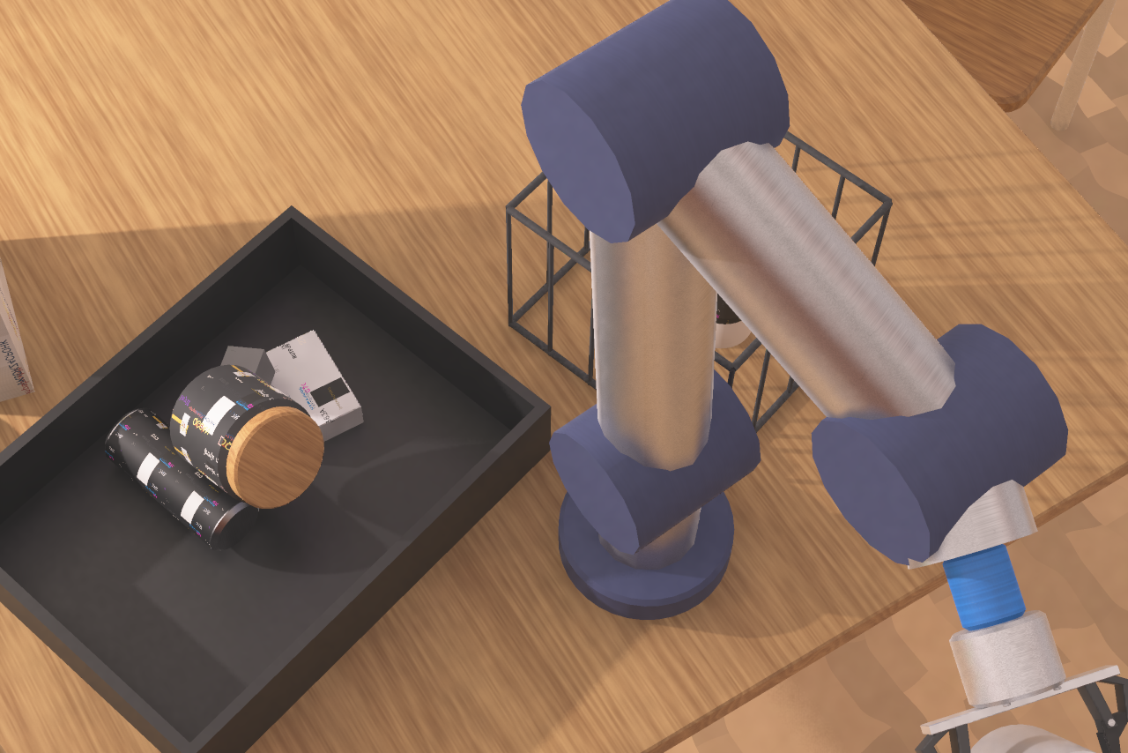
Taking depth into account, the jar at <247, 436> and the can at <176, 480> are 0.4 ft apart.
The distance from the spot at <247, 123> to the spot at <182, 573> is 1.5 ft.
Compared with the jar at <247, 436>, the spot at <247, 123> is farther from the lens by 1.1 ft.
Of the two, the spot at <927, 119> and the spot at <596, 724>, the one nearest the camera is the spot at <596, 724>.
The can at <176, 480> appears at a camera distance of 5.1 ft.
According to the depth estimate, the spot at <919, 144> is 5.9 ft from the camera.
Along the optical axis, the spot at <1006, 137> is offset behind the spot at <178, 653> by 0.9 ft.
